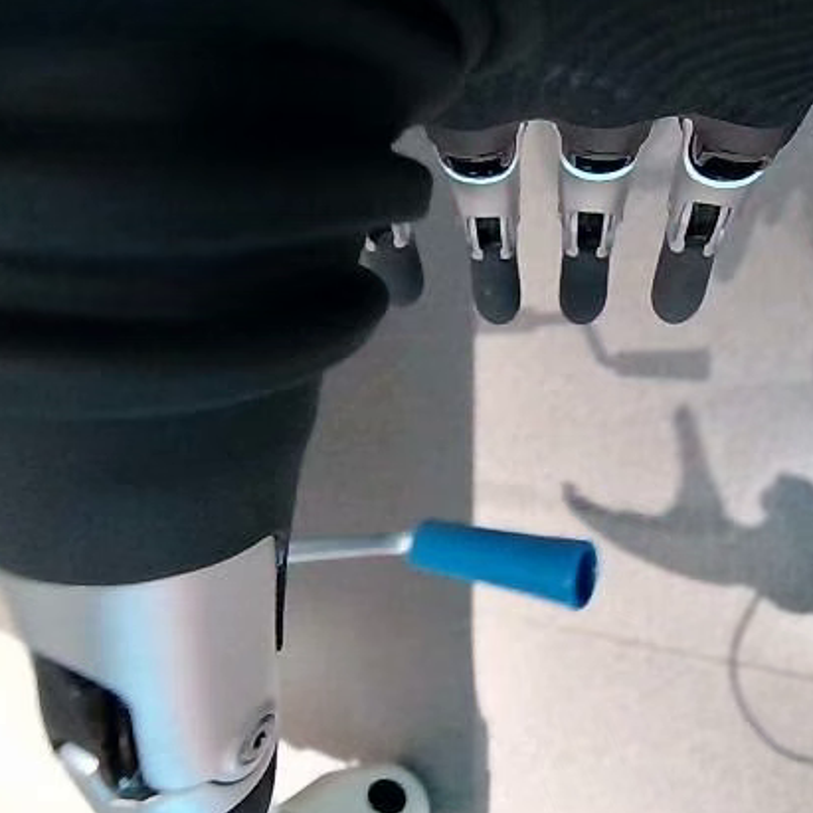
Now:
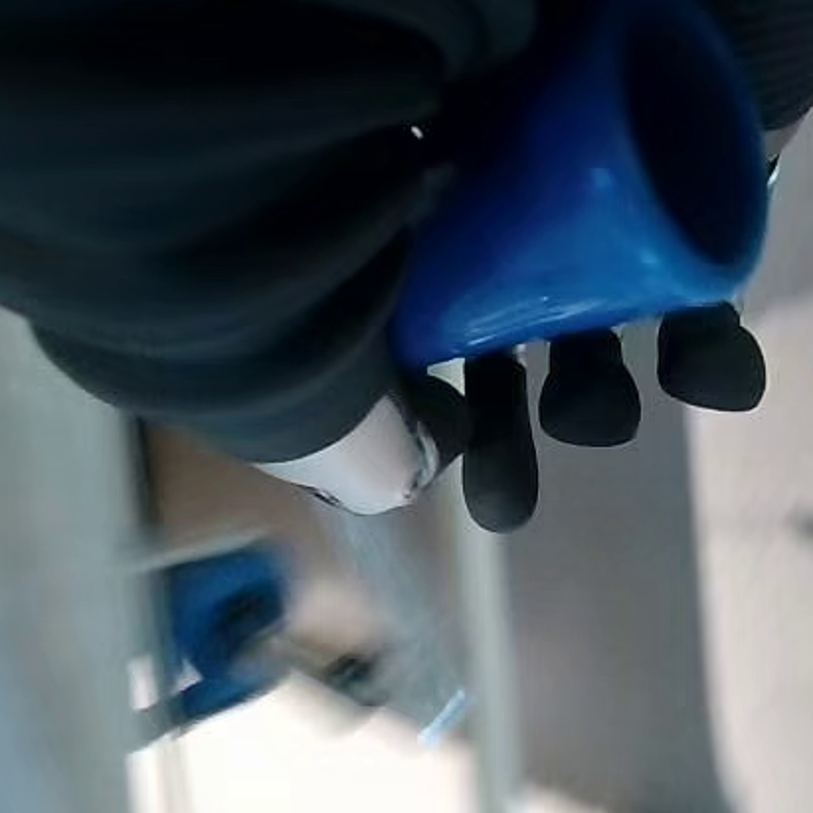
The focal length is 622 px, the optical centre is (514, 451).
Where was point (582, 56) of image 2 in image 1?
moved
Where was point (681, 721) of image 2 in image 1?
[438, 664]
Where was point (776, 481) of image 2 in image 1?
[537, 451]
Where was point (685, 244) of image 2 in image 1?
on the gripper
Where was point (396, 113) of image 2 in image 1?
on the gripper
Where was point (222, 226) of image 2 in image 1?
on the gripper
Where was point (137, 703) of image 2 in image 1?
out of view
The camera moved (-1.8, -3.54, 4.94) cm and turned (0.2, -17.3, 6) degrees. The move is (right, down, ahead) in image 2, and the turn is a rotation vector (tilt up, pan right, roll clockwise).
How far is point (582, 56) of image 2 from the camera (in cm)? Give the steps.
In image 1: it moved, so can't triangulate
Estimated depth ≈ 6.2 cm
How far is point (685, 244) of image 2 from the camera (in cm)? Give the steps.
In image 1: it moves with the camera, so can't triangulate
Estimated depth ≈ 7.1 cm
